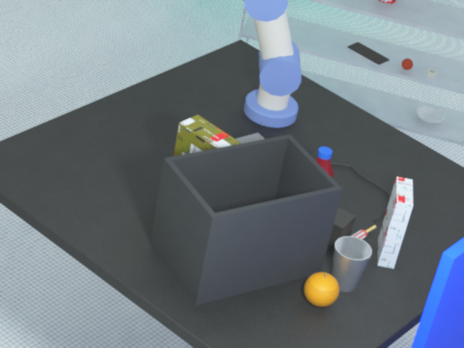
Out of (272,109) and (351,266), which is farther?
(272,109)

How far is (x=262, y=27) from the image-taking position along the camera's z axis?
2868 mm

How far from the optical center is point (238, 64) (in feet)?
10.557

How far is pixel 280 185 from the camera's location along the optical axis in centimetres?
261.5

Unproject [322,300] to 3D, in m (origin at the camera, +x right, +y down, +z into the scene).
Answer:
(0.180, 0.252, 2.437)

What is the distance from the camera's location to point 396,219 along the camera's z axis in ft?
8.333

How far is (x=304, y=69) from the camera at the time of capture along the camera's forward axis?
4569mm

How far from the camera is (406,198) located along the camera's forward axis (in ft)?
8.307

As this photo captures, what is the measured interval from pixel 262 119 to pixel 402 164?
353 mm

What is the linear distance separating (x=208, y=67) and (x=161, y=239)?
0.797 meters

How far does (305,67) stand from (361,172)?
173.6cm

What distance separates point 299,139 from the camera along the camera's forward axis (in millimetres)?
2968

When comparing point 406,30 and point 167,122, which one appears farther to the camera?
point 406,30

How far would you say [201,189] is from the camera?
2514mm

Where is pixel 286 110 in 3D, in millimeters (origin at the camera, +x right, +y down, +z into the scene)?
(132, -155, 3000)

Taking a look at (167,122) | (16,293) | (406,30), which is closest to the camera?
(167,122)

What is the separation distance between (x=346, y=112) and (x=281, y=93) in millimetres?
241
